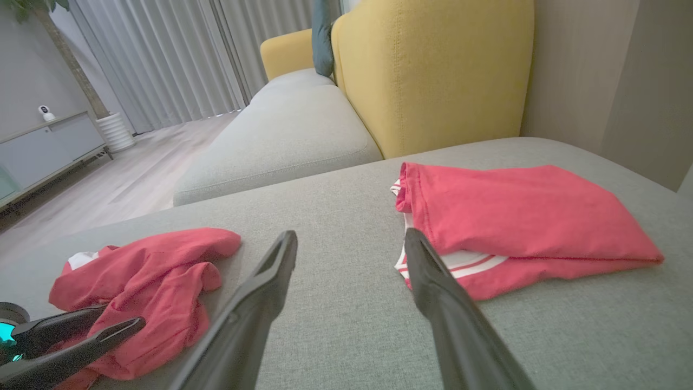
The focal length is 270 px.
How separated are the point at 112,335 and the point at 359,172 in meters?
0.373

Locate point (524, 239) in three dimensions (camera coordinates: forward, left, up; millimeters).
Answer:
(227, -154, -19)

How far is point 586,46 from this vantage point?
0.430 meters

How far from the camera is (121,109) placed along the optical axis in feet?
10.946

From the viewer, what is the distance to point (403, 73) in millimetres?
523

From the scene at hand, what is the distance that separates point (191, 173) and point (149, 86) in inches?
144.02

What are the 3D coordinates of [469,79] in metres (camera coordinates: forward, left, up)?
(0.524, -0.244, 0.273)

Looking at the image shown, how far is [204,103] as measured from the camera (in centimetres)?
345.8

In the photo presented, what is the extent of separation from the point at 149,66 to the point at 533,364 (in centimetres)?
438.2

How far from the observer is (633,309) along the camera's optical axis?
0.627ft

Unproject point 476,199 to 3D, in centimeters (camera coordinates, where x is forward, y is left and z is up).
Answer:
(26.9, -13.2, 1.8)

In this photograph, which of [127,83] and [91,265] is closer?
[91,265]

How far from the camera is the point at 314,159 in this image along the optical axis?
25.84 inches

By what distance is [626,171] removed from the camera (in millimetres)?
343

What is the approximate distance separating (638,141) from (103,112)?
4046 millimetres

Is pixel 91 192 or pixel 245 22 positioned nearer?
pixel 91 192

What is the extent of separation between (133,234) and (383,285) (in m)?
0.424

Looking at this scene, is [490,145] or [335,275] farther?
[490,145]

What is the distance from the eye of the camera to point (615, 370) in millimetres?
165

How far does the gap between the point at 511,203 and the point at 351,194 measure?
0.662 ft

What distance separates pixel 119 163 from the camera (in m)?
2.442

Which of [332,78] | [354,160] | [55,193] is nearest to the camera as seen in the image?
[354,160]

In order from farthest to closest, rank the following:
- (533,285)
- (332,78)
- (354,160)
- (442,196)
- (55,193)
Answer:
(55,193) → (332,78) → (354,160) → (442,196) → (533,285)
